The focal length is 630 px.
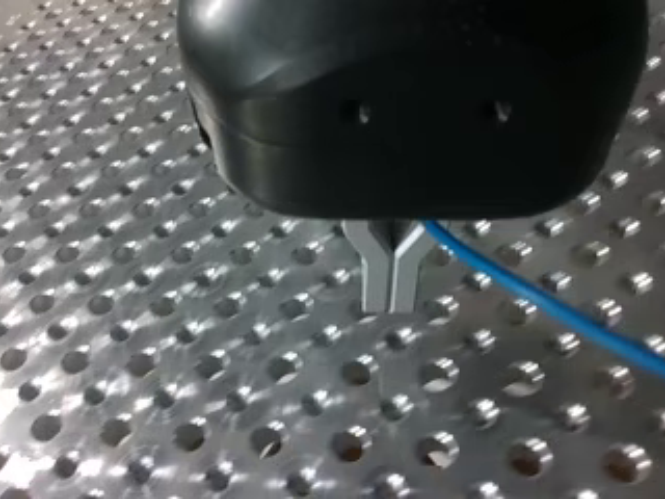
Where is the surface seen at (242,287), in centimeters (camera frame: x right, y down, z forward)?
(-2.7, 1.1, 18.8)

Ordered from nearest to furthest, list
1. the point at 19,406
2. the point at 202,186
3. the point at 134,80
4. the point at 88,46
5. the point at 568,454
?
the point at 568,454
the point at 19,406
the point at 202,186
the point at 134,80
the point at 88,46

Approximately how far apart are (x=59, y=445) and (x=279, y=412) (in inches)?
2.28

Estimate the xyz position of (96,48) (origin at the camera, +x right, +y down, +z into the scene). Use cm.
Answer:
(-10.9, -9.3, 29.8)

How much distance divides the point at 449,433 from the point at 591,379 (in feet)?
0.120

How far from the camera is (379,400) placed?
0.512 feet

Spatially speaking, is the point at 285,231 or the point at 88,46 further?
the point at 88,46

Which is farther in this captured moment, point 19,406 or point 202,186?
point 202,186

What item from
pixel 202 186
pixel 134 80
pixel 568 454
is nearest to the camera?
pixel 568 454

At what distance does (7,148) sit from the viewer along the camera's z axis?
25.6 cm

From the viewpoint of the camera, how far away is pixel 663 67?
0.728 ft

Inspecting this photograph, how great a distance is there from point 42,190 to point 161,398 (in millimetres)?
109

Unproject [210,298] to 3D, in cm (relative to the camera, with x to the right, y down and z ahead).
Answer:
(-3.6, 1.5, 18.7)

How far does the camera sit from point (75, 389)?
17.4 cm

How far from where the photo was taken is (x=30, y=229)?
22.1cm

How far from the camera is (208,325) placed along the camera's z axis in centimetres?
18.1

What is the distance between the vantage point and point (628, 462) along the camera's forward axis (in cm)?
13.6

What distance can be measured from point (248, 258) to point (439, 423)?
8.0cm

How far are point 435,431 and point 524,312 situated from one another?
0.041 metres

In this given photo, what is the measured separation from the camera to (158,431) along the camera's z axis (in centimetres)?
16.1

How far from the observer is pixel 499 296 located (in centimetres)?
17.1

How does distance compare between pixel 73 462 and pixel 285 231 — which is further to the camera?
pixel 285 231

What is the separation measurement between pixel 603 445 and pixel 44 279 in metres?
0.169
